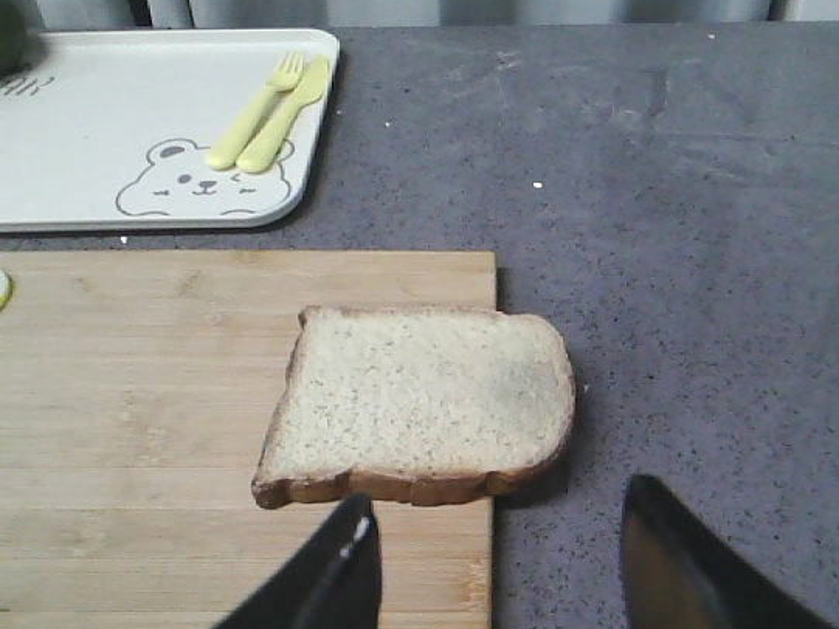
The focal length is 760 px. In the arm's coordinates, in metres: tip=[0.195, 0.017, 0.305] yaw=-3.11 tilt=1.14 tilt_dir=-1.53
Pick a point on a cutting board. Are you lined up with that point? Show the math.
Cutting board: pixel (143, 358)
Going straight down, the gripper lands: below the image
Error right in the image ≈ -0.191 m
Error up in the image ≈ 0.213 m
Image right, in the arm's axes = (cos(yaw), sin(yaw)) = (cos(-3.11), sin(-3.11)) = (-1.000, -0.032)
Image up, in the arm's axes = (-sin(yaw), cos(yaw)) = (0.032, -1.000)
Move = error right × image right + error up × image up = -0.191 × (-1.000, -0.032) + 0.213 × (0.032, -1.000) = (0.198, -0.207) m
Target = tip + move = (0.195, 0.017) + (0.198, -0.207) = (0.393, -0.190) m
Length of the move = √(0.198² + (-0.207)²) = 0.286 m
Lined up (within 0.02 m)? 0.286 ≥ 0.02, so no
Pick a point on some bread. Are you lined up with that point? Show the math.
Bread: pixel (425, 406)
Going straight down, the gripper lands: below the image
Error right in the image ≈ -0.042 m
Error up in the image ≈ 0.166 m
Image right, in the arm's axes = (cos(yaw), sin(yaw)) = (cos(-3.11), sin(-3.11)) = (-1.000, -0.032)
Image up, in the arm's axes = (-sin(yaw), cos(yaw)) = (0.032, -1.000)
Move = error right × image right + error up × image up = -0.042 × (-1.000, -0.032) + 0.166 × (0.032, -1.000) = (0.047, -0.165) m
Target = tip + move = (0.195, 0.017) + (0.047, -0.165) = (0.242, -0.148) m
Length of the move = √(0.047² + (-0.165)²) = 0.172 m
Lined up (within 0.02 m)? 0.172 ≥ 0.02, so no
